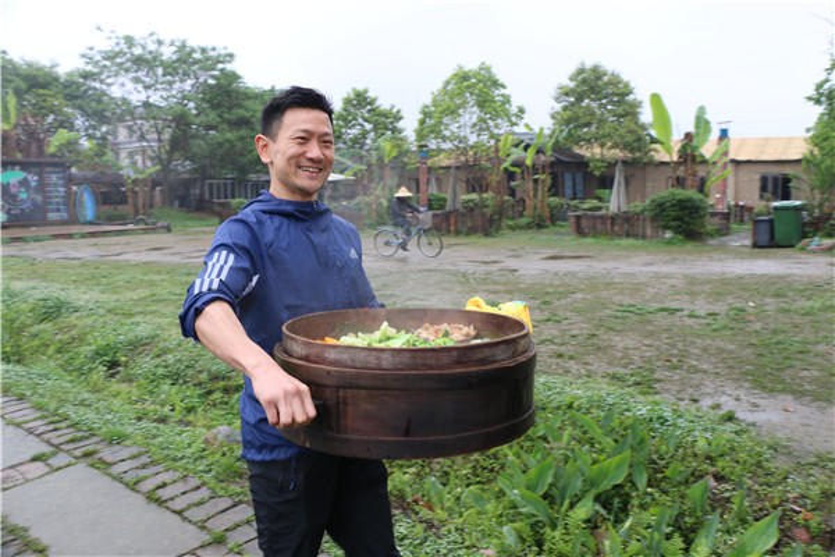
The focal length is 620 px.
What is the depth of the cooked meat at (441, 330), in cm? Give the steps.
Endpoints: (416, 330), (476, 333)
True size ≈ 19.9 cm
Apparent size = √((476 − 416)² + (333 − 330)²) = 60 px
Distance = focal length × true size ÷ apparent size = 620 × 19.9 ÷ 60 = 205.6 cm
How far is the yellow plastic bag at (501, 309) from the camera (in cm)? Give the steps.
Endpoints: (466, 302), (532, 327)
True size ≈ 28.5 cm
Apparent size = √((532 − 466)² + (327 − 302)²) = 71 px
Distance = focal length × true size ÷ apparent size = 620 × 28.5 ÷ 71 = 248.9 cm
